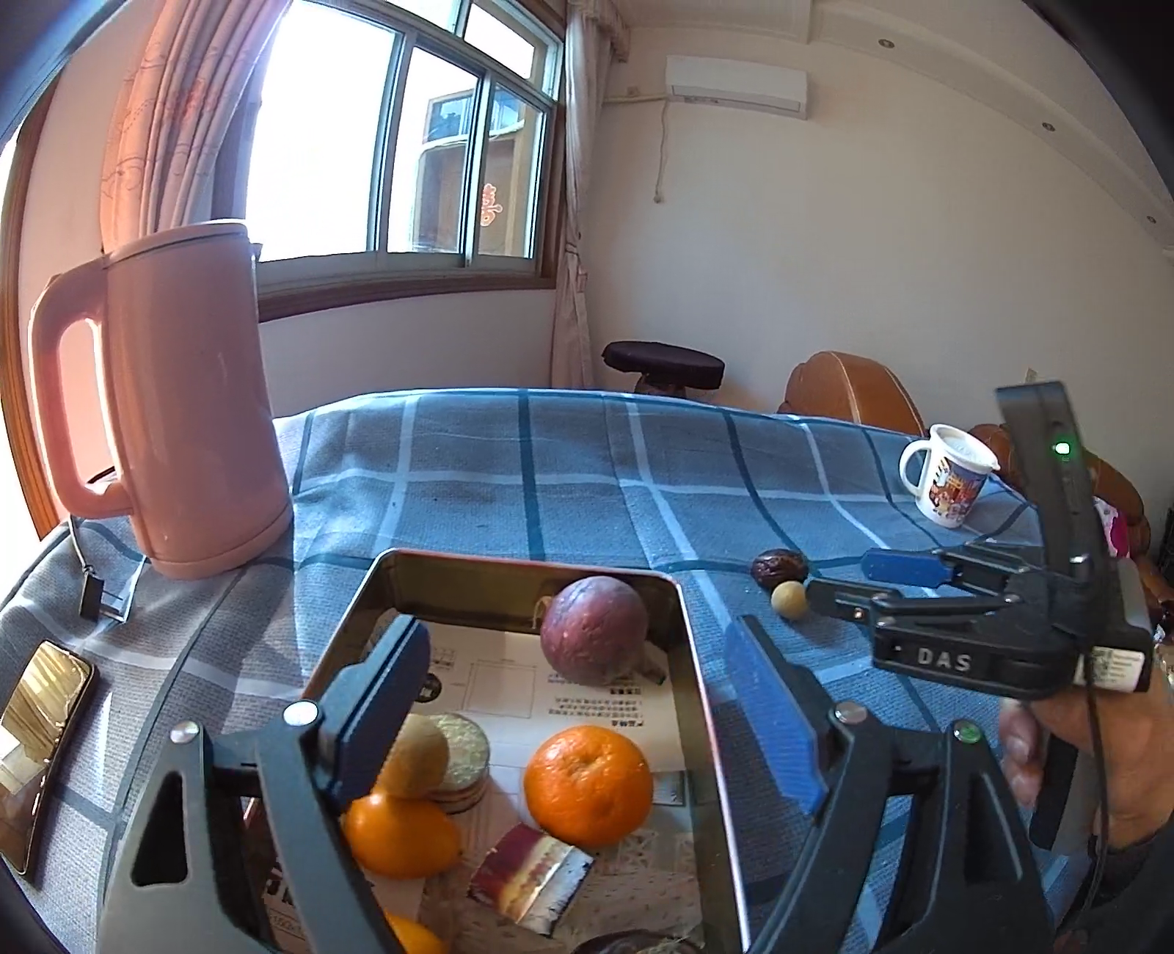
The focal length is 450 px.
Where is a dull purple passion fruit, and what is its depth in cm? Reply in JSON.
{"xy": [594, 631], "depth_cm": 18.0}
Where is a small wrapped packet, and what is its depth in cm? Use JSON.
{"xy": [528, 873], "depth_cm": 9.9}
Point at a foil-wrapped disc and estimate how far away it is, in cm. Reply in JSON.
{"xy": [462, 748], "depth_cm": 14.0}
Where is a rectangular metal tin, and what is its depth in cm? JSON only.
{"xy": [513, 580], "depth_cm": 21.7}
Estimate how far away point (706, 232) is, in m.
2.063
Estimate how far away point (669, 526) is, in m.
0.330
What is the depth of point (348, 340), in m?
1.111
